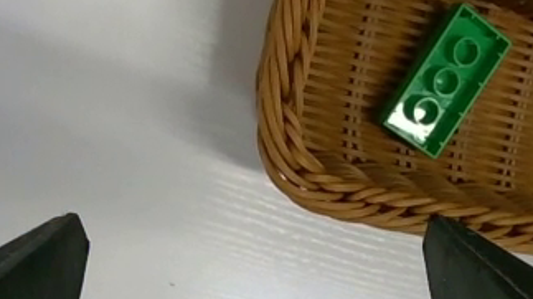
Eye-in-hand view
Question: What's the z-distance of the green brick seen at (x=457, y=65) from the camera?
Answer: Approximately 28.9cm

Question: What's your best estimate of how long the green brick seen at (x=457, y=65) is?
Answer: Approximately 6.4cm

